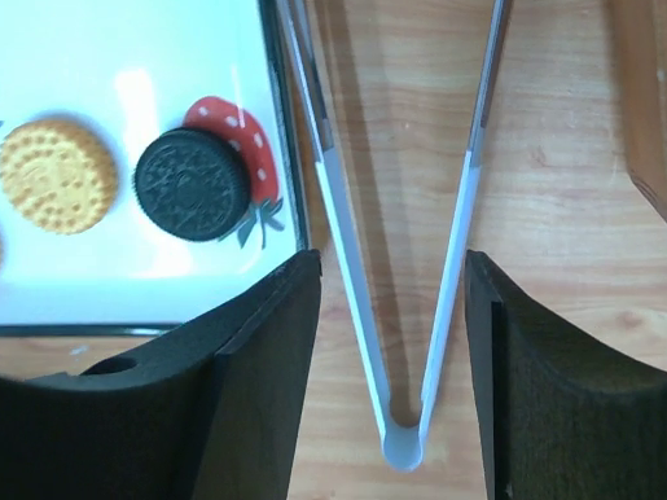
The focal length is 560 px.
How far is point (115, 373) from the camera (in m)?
0.068
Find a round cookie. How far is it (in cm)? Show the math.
Location: (57, 172)
Edges: (14, 130), (101, 217)
Size in pixels = √((101 − 14)² + (217 − 130)²) = 123 px
Actual size ≈ 4.8 cm
Depth = focal length × actual size / size in pixels = 560 × 4.8 / 123 = 21.9 cm
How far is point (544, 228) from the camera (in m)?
0.227
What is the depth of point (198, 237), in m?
0.227
